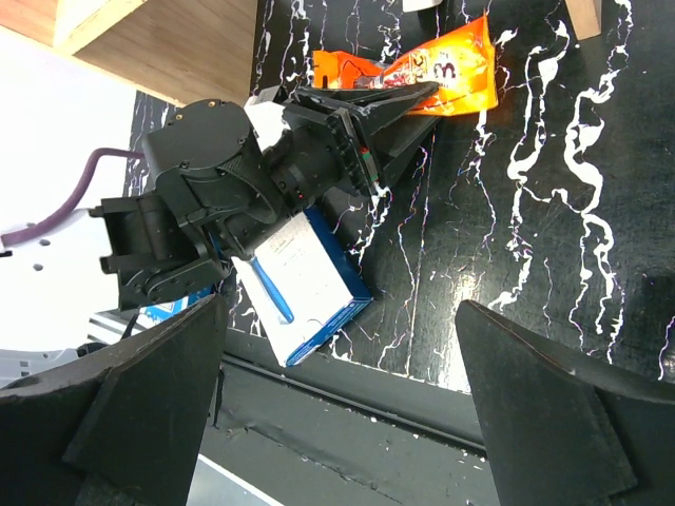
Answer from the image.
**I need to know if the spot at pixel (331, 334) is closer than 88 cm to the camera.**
yes

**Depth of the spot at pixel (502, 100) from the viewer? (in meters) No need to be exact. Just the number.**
0.33

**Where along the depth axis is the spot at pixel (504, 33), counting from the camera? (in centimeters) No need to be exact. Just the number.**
33

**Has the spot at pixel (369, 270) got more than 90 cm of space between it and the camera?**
no

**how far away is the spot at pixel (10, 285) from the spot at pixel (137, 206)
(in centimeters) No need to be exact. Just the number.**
9

